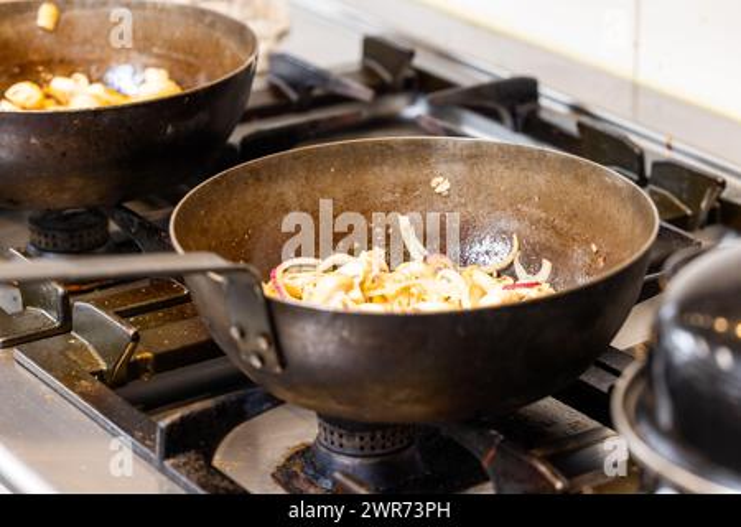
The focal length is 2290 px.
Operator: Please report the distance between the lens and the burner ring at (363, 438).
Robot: 5.1 ft.
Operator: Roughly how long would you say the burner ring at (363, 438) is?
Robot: 0.2 ft.
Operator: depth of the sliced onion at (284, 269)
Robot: 5.5 ft.
